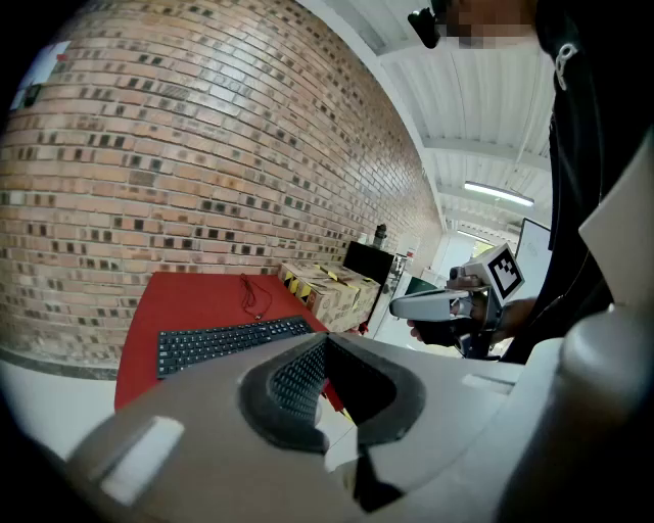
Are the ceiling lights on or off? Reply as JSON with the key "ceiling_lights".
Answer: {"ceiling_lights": "on"}
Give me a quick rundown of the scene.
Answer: The wrist-view fisheye image shows an indoor space with a brick wall and a white ceiling with strip lights. A black keyboard sits on a red surface, with a taped cardboard box and a dark screen further back. On the right, a person in dark clothing holds a handheld device with a black-and-white square marker on it.
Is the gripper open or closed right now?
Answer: I can't tell for sure from this view whether the gripper is open or closed.
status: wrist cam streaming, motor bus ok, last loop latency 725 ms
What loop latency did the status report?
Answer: 725 ms
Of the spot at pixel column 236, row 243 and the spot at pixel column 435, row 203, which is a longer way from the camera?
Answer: spot at pixel column 435, row 203
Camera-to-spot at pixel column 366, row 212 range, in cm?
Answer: 134.7
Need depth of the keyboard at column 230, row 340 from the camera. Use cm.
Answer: 32.6
